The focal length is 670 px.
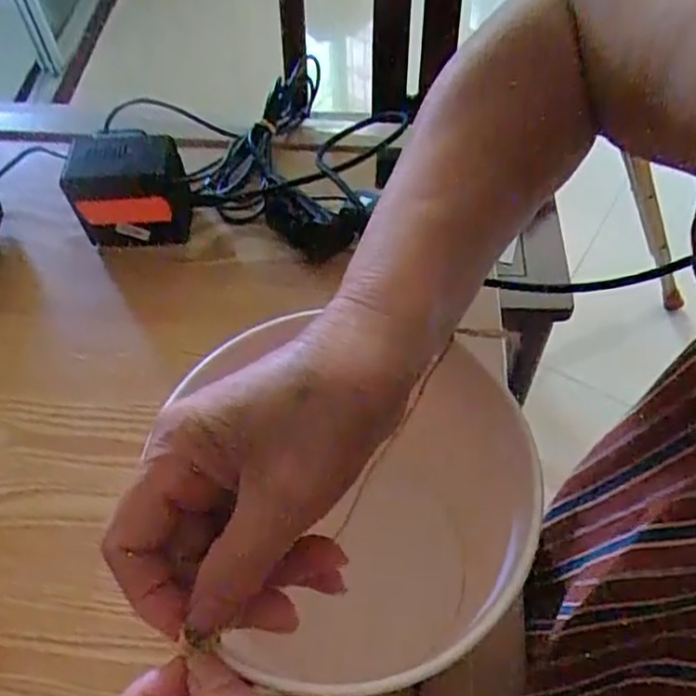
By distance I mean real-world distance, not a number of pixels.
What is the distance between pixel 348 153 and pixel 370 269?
13.97 inches

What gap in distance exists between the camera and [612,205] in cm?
138.8

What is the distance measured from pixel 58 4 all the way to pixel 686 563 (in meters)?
2.353

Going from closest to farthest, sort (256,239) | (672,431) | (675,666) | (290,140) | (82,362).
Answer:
1. (675,666)
2. (672,431)
3. (82,362)
4. (256,239)
5. (290,140)

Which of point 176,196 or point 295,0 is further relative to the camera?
point 295,0

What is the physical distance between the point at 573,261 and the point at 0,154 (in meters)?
1.198

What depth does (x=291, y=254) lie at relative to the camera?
0.519m

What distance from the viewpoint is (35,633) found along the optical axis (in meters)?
0.373

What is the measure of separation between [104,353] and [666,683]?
1.279 ft

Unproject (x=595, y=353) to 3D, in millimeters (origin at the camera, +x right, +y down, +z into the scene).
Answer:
(494, 11, 1343)

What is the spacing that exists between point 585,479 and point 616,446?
0.117 feet

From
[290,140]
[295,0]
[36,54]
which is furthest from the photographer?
[36,54]

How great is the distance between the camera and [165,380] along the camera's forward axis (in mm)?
462

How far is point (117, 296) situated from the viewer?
0.513 m

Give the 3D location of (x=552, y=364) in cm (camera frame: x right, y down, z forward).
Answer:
(40.1, 3.3, 131.8)

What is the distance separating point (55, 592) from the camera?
384 millimetres

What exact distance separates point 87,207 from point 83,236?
0.036 meters

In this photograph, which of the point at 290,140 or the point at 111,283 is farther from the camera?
the point at 290,140

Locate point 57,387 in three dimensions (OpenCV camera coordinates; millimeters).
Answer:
(-200, 27, 464)

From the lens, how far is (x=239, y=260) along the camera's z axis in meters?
0.524

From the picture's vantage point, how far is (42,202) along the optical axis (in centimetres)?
54.6

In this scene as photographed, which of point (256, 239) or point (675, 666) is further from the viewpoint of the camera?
point (256, 239)

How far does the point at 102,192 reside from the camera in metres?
0.495
